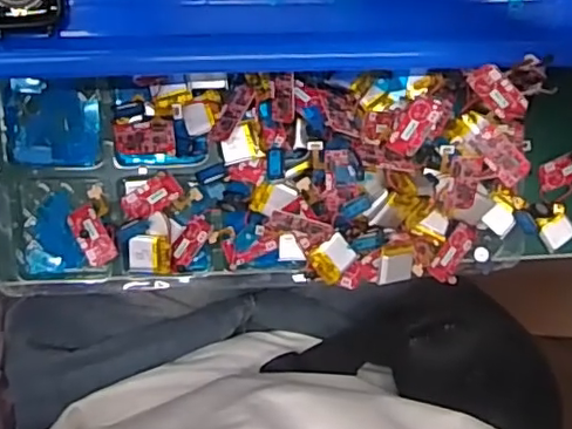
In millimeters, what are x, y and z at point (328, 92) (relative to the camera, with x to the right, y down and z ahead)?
(20, -57, 313)

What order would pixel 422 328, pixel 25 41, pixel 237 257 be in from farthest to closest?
pixel 422 328, pixel 237 257, pixel 25 41

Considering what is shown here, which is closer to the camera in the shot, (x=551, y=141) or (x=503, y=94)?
(x=503, y=94)

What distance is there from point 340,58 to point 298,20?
0.03 meters

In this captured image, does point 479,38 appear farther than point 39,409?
No

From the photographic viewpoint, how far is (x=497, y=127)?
316 millimetres

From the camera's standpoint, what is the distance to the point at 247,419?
329mm

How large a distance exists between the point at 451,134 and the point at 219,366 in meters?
0.23

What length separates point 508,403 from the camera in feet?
1.41

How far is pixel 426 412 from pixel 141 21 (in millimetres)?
237

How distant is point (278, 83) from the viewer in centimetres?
30.8

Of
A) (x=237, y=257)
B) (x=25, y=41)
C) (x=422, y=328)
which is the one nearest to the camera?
(x=25, y=41)

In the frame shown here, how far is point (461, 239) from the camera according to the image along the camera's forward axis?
335mm

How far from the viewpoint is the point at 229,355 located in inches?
18.40

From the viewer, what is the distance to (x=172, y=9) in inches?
12.38

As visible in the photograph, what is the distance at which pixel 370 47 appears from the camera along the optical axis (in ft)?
1.07

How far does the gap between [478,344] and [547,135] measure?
0.16 m

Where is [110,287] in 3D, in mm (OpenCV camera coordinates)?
(-85, 36, 325)

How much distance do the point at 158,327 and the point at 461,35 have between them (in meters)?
0.28

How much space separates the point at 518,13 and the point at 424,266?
0.13 metres

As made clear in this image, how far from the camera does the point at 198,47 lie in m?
0.32

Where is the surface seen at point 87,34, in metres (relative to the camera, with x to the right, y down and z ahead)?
(-0.091, -0.082, 0.310)

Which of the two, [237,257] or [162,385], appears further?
[162,385]
